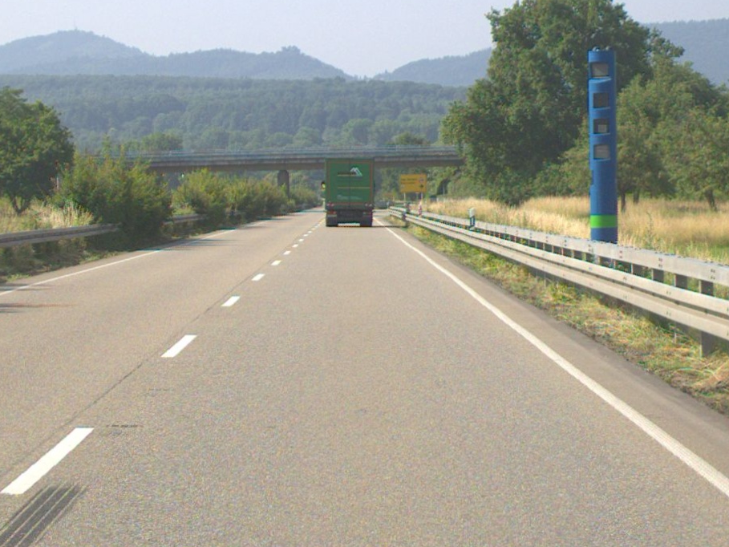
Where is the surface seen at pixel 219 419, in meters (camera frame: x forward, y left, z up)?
(18.60, 0.98, -0.98)

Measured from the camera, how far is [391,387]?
71.6ft

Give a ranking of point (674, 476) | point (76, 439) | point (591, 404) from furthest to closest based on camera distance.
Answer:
point (591, 404) > point (76, 439) > point (674, 476)

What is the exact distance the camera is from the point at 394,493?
46.3 feet

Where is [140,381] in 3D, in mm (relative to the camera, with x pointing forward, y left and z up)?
(22371, 1821, -872)

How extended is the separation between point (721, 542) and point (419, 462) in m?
3.74

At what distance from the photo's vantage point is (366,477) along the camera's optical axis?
588 inches

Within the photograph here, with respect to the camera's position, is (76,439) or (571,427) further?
(571,427)

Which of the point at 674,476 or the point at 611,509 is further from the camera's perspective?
the point at 674,476

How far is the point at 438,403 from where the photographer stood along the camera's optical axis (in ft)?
66.6

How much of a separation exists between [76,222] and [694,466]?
51953 millimetres

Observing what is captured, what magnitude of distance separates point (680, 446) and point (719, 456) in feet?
2.29

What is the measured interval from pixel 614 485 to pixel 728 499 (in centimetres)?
85

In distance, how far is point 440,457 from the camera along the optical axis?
53.0 feet

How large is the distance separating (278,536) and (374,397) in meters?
8.48

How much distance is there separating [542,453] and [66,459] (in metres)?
2.83

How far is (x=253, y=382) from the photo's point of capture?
22.4 meters

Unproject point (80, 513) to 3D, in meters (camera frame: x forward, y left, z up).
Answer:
(13.15, 1.36, -1.14)

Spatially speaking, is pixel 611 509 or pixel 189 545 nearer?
pixel 189 545

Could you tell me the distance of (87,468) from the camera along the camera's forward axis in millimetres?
15142

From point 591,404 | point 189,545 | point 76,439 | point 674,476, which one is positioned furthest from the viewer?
point 591,404

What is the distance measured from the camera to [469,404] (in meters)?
20.0

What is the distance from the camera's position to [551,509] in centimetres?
1348
